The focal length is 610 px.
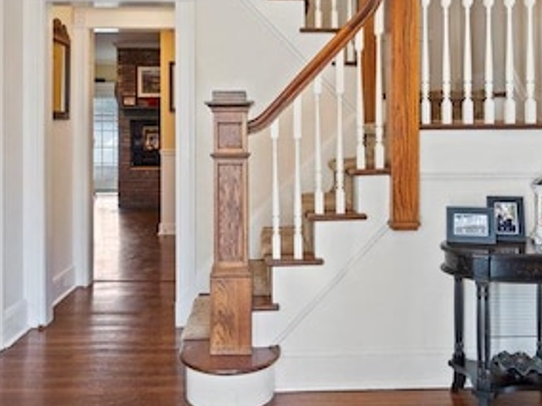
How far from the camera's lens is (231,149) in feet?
9.06

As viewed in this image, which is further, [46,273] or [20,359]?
[46,273]

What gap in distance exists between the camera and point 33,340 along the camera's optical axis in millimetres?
3772

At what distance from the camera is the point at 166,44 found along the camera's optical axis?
7159 millimetres

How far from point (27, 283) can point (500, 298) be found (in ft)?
9.36

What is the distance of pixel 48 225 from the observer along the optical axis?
411cm

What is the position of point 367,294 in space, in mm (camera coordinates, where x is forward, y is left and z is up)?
(2974, -463, -433)

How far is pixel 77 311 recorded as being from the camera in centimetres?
436

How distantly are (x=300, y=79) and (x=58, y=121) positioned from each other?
8.04 feet

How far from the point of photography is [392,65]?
2.88 m

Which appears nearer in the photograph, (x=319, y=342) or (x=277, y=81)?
(x=319, y=342)

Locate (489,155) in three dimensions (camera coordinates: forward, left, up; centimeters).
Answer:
(295, -106, 24)

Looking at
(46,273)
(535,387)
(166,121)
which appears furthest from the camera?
(166,121)

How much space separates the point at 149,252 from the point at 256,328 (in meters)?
3.89

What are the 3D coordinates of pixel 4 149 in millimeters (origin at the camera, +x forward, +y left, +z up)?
(3562, 1563, 321)

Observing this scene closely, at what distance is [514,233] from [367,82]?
1405 millimetres

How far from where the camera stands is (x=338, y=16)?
406cm

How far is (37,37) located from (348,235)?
7.87 feet

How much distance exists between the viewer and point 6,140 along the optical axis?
11.8 ft

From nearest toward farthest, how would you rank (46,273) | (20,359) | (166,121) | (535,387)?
(535,387) → (20,359) → (46,273) → (166,121)

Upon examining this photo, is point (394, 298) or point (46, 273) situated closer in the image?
point (394, 298)

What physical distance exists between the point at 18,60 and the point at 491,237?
2.95 meters

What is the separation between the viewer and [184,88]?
385 cm
